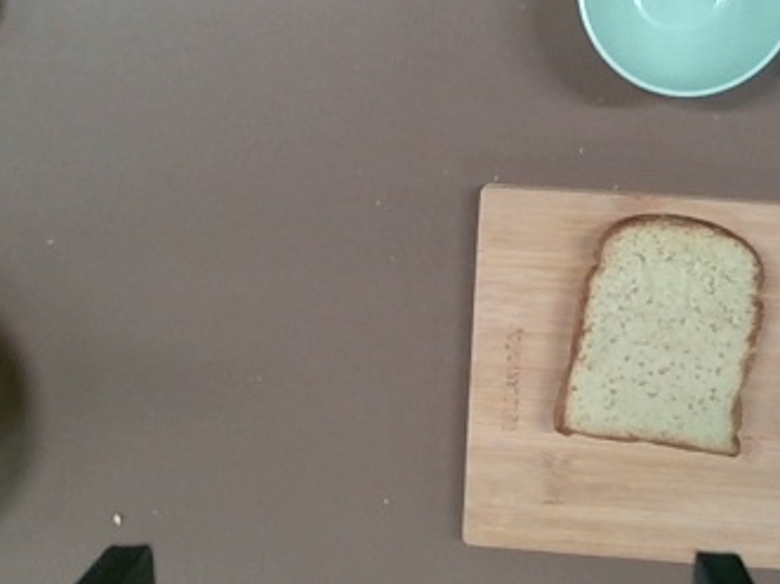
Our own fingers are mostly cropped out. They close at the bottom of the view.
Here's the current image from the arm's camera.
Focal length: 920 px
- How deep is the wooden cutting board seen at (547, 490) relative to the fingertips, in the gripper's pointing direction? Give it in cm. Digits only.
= 41.5
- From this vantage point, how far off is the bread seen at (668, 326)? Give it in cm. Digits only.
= 56.5
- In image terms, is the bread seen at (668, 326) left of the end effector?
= Nope.
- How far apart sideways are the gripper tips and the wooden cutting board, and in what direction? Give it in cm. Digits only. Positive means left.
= -5.0
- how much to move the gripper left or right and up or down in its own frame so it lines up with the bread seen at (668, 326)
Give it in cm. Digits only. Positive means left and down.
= [-12.2, 3.9]
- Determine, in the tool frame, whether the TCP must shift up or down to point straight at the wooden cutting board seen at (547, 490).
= down
